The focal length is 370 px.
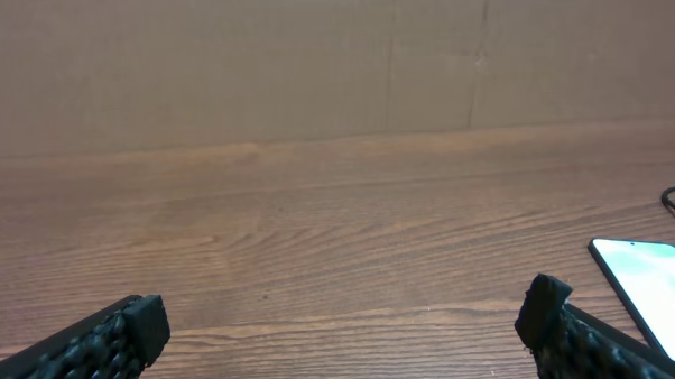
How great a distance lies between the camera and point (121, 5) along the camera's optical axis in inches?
19.45

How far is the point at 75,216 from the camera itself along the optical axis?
1.405ft

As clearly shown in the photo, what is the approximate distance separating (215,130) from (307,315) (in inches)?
15.61

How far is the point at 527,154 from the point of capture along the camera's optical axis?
547 millimetres

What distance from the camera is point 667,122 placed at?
64.4cm

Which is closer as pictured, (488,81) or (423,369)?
(423,369)

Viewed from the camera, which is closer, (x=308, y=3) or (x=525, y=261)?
(x=525, y=261)

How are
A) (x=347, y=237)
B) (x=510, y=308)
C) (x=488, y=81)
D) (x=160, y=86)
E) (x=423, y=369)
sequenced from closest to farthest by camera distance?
(x=423, y=369), (x=510, y=308), (x=347, y=237), (x=160, y=86), (x=488, y=81)

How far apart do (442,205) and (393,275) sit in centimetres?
13.4

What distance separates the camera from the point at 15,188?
0.49 m

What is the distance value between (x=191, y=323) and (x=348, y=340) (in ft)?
0.42

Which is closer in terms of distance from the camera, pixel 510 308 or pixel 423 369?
pixel 423 369

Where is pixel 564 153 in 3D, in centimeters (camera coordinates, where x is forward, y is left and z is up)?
(54.8, -34.0, 5.5)

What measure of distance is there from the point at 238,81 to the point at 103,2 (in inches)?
8.02

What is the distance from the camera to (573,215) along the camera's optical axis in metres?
0.41

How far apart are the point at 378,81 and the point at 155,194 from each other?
14.63 inches

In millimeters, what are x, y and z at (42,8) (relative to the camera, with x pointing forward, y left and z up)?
(484, 404, 248)

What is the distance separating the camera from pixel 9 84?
52.6 centimetres

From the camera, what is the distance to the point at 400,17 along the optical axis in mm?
545

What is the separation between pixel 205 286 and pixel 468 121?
507 mm

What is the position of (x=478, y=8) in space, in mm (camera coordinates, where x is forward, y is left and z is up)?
(551, -214, 275)

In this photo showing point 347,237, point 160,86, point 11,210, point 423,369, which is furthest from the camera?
point 160,86

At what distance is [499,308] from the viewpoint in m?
0.30
